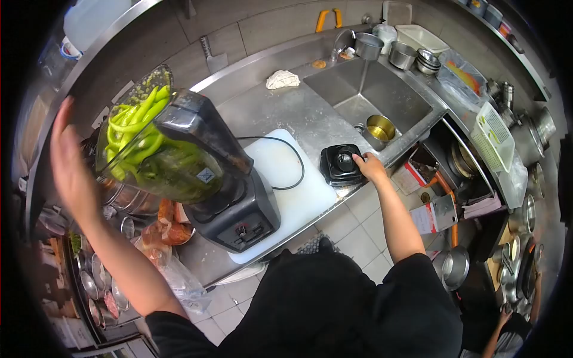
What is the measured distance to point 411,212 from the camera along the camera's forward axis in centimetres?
130.2

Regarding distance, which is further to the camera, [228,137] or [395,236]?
[395,236]

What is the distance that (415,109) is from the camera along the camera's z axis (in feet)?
2.865

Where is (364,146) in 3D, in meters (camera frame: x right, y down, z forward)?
(0.269, -0.133, 0.651)

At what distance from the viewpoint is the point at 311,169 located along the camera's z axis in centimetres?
60.0

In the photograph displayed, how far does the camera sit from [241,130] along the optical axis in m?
0.741

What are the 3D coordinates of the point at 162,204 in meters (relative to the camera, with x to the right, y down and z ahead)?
(-0.404, 0.072, 0.458)

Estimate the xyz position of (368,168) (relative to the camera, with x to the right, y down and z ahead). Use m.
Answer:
(0.213, -0.036, 0.489)

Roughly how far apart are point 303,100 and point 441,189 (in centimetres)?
164.3

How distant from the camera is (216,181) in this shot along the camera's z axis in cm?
30.0

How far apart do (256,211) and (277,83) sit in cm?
63.7

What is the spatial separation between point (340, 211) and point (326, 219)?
0.130 meters

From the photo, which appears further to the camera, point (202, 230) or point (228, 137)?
point (202, 230)

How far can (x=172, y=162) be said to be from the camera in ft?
0.618

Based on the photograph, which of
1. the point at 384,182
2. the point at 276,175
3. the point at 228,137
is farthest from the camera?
the point at 276,175

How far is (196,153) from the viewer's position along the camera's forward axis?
21.3 centimetres

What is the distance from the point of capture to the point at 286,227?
55.0 cm

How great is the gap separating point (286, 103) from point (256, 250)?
0.607 m

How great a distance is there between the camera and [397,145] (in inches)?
25.67

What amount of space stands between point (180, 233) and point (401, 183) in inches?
59.47

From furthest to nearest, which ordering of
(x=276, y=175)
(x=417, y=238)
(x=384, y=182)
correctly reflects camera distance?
(x=276, y=175) > (x=384, y=182) > (x=417, y=238)

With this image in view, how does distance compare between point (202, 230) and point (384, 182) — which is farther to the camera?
point (384, 182)

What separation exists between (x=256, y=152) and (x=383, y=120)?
31.73 inches
